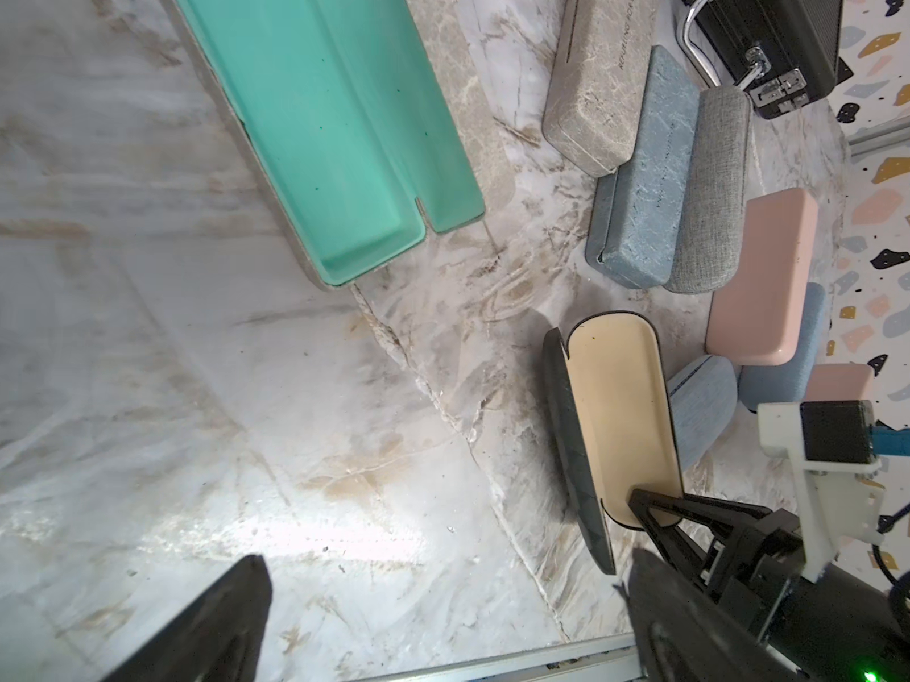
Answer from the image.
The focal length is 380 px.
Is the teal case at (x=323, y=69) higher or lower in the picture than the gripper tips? higher
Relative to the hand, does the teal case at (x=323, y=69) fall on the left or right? left
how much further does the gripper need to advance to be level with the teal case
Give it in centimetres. 16.0 cm
